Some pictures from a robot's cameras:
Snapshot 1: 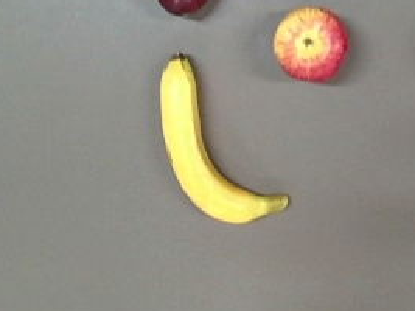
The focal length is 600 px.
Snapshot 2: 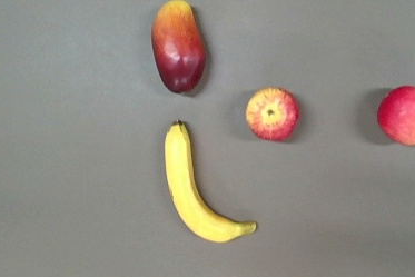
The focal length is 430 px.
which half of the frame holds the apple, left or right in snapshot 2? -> right
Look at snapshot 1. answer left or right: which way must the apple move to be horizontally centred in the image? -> left
